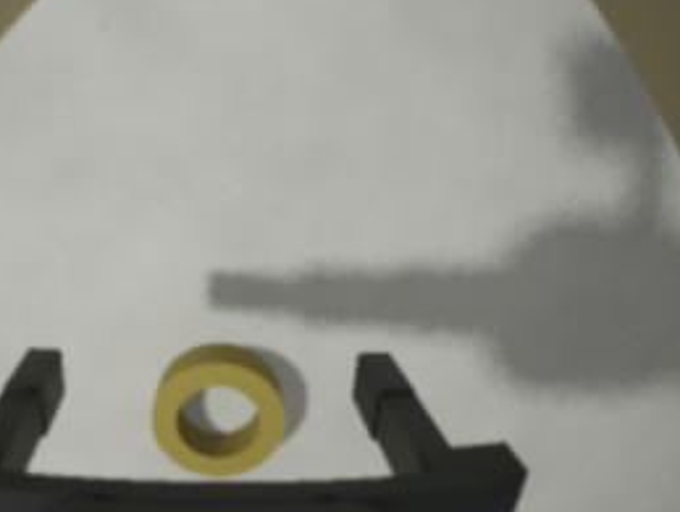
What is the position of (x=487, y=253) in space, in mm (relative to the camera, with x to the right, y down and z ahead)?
(59, -1, 227)

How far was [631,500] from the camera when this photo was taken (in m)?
0.285

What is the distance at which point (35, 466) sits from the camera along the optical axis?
0.717 ft

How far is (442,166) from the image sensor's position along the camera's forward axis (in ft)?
0.705

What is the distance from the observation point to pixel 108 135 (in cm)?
19.0

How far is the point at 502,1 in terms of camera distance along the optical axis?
0.203 meters

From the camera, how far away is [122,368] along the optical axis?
0.213 meters

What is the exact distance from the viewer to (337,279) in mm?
219

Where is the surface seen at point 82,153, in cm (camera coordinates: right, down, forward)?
(-9.1, -3.8, 19.0)

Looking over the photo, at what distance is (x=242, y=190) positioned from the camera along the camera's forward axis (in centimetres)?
20.4

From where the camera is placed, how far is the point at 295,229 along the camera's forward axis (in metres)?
0.211
